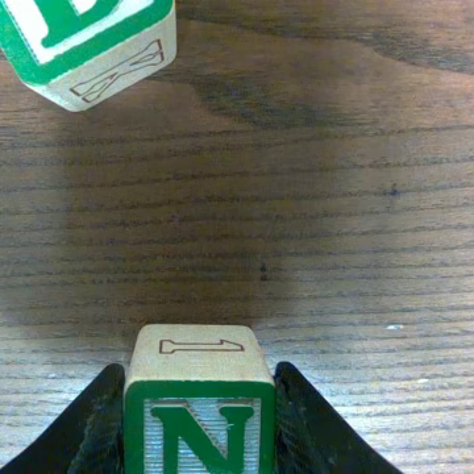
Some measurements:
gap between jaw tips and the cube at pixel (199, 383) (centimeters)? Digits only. 2.2
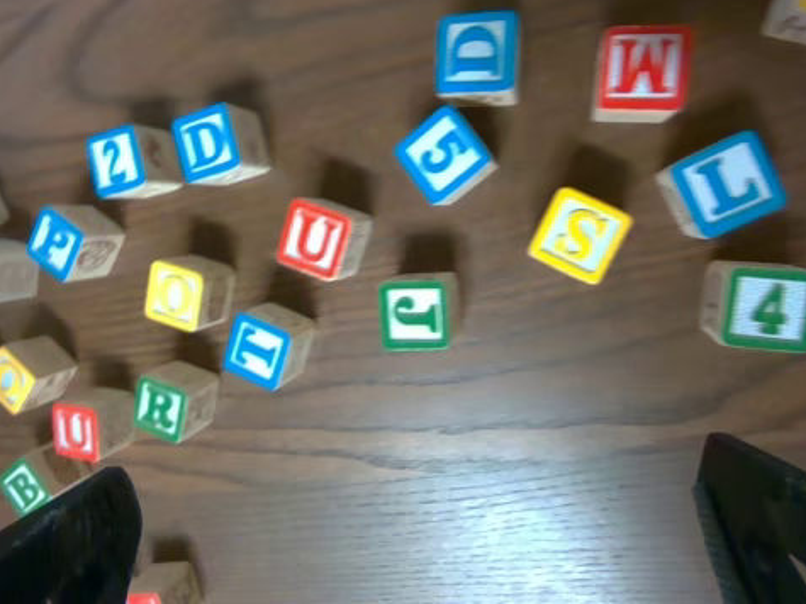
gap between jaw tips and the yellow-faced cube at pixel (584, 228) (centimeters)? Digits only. 15.2
